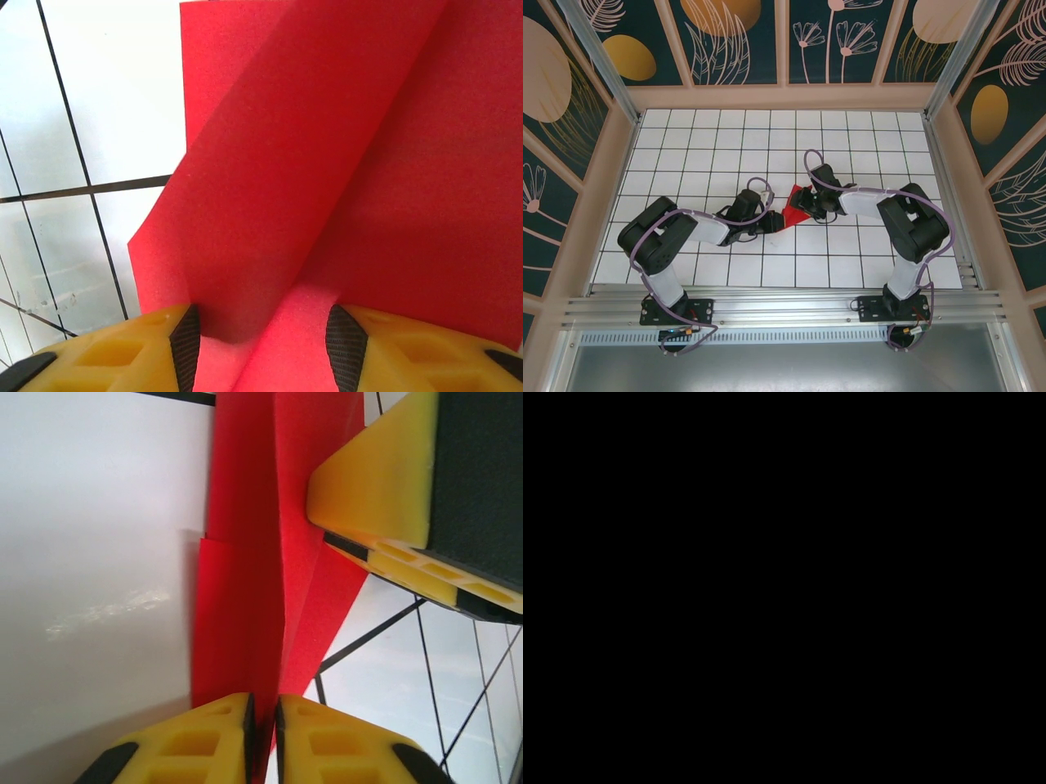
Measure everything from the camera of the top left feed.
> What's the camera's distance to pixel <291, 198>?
About 8.0 cm.
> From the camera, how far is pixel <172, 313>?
About 8.2 cm.
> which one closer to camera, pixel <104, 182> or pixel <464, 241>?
Pixel <464, 241>.
